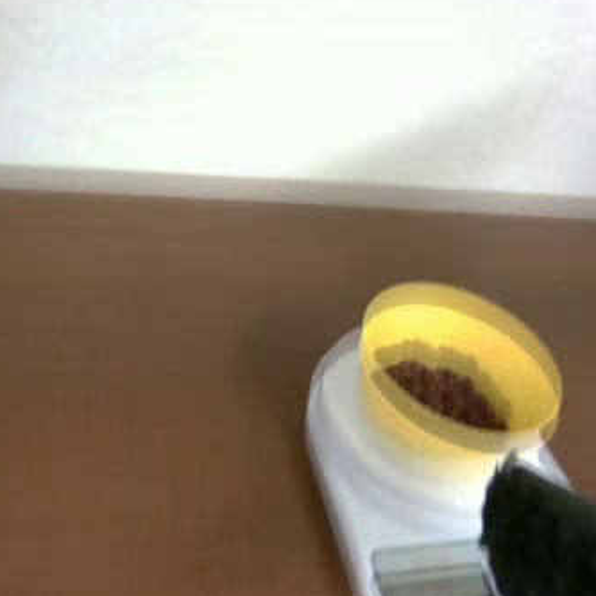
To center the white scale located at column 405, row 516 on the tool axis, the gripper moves 10.3 centimetres right and 19.2 centimetres down.
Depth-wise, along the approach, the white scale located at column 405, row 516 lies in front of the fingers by 16.8 centimetres.
